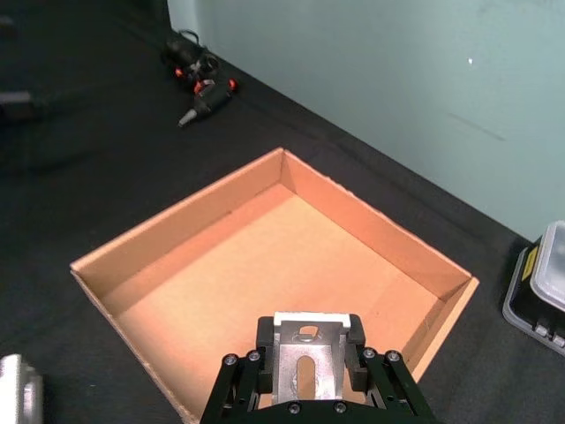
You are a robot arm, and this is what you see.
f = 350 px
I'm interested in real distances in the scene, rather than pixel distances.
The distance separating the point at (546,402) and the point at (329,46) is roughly 67.3 cm.
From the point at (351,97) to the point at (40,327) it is 67.2 cm.
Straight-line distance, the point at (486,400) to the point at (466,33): 51.9 cm.
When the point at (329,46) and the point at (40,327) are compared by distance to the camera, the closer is the point at (40,327).
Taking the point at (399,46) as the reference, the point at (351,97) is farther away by 12.4 cm.
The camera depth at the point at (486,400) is 23.6 cm.
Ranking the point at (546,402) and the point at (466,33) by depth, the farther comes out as the point at (466,33).
